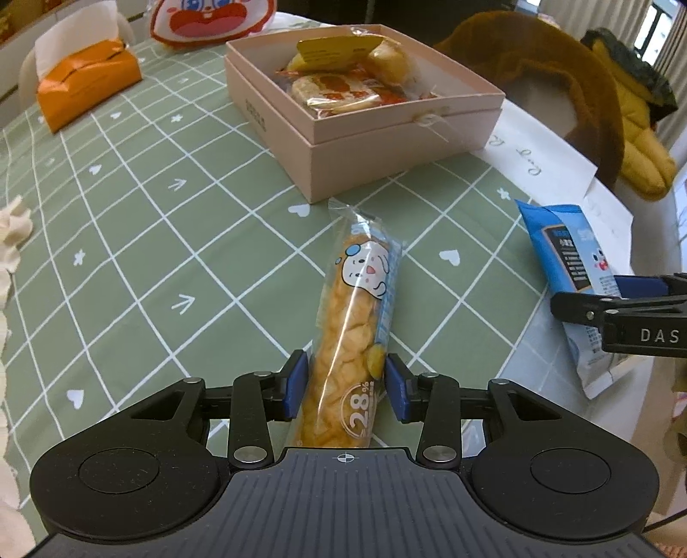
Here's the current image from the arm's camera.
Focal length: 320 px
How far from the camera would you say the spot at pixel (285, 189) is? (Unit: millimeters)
229 millimeters

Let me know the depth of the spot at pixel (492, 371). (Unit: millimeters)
177 millimeters

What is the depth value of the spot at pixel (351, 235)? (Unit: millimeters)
166 millimeters

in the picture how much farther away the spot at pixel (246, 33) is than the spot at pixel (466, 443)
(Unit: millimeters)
231 millimeters

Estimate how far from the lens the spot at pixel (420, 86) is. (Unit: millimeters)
303 millimeters

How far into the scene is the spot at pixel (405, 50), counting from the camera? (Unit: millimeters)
297 millimeters

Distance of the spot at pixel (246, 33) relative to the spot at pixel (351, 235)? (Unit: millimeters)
468 millimeters

